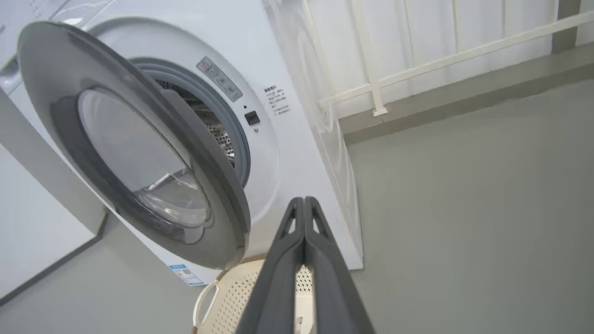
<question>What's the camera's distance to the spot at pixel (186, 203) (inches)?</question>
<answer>22.4 inches.</answer>
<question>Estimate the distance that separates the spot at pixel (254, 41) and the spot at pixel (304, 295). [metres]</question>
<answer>0.589 metres.</answer>
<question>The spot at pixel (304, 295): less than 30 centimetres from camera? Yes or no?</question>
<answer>No.</answer>
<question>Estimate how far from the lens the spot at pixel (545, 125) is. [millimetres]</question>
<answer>782 millimetres.</answer>
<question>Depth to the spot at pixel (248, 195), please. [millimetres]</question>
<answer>530 millimetres.</answer>
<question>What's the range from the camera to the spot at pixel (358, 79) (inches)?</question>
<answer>49.5 inches.</answer>
